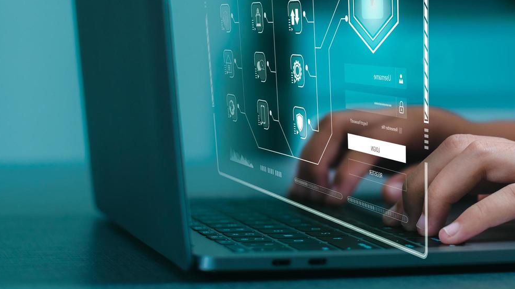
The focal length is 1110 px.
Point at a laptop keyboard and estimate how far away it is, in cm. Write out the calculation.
Location: (286, 228)
Opposite edges: (192, 220), (439, 245)
Apparent size = sqrt((439 - 192)^2 + (245 - 220)^2) = 248 px
Physical size ≈ 11.9 cm
Depth = focal length * physical size / apparent size = 1110 * 11.9 / 248 = 53.3 cm
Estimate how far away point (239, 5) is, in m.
0.577
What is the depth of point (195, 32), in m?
0.624
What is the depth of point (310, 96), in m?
0.528
